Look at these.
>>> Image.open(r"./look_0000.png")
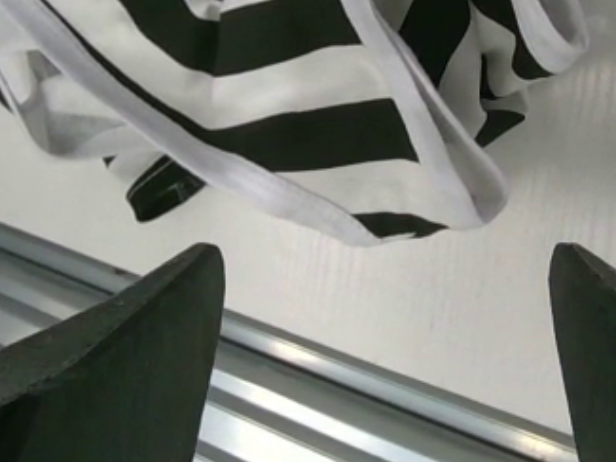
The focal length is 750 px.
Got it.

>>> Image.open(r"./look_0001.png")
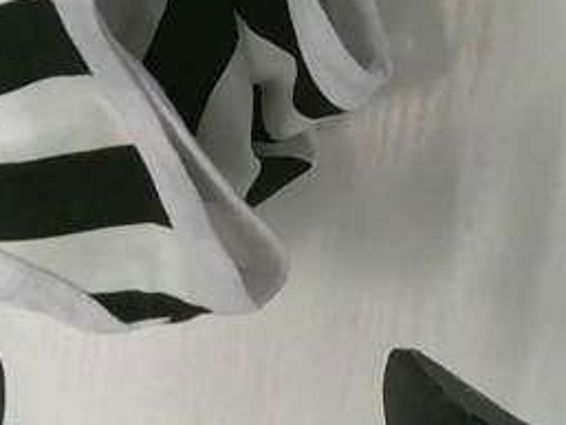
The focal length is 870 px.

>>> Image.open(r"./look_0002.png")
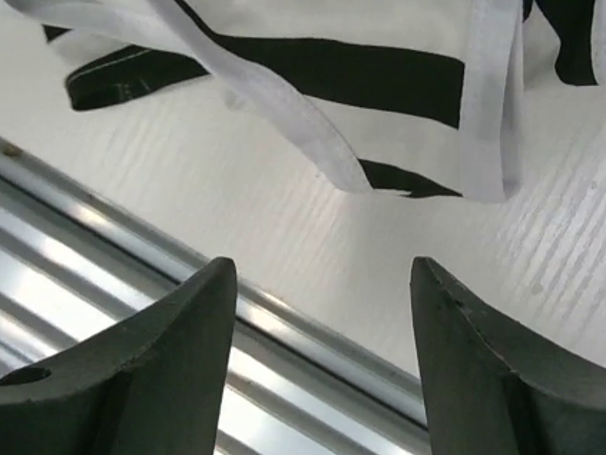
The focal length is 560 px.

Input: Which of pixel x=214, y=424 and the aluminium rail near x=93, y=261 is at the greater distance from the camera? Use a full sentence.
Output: Ranking pixel x=214, y=424 and the aluminium rail near x=93, y=261 by depth, the farther comes out as the aluminium rail near x=93, y=261.
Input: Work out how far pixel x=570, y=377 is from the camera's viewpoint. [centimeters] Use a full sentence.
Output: The estimated depth of pixel x=570, y=377 from the camera is 7.5 centimetres.
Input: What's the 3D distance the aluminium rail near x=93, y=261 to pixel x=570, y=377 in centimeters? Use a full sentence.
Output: The segment joining the aluminium rail near x=93, y=261 and pixel x=570, y=377 has a length of 23.5 centimetres.
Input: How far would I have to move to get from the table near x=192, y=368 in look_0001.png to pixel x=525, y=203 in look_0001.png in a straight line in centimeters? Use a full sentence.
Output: The actual distance between the table near x=192, y=368 in look_0001.png and pixel x=525, y=203 in look_0001.png is close to 10.9 centimetres.
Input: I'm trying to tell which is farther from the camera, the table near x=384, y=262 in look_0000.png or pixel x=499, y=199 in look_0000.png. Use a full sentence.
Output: When the table near x=384, y=262 in look_0000.png and pixel x=499, y=199 in look_0000.png are compared by camera distance, the farther is the table near x=384, y=262 in look_0000.png.
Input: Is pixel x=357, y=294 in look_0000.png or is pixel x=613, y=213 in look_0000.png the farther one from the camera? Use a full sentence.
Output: In terms of distance to the camera, between pixel x=357, y=294 in look_0000.png and pixel x=613, y=213 in look_0000.png the larger belongs to pixel x=357, y=294 in look_0000.png.
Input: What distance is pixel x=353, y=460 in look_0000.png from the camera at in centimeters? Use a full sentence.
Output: The camera is separated from pixel x=353, y=460 in look_0000.png by 32.5 centimetres.
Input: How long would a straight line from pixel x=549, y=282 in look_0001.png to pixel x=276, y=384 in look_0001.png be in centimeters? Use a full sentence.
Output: Going straight from pixel x=549, y=282 in look_0001.png to pixel x=276, y=384 in look_0001.png covers 8.2 centimetres.
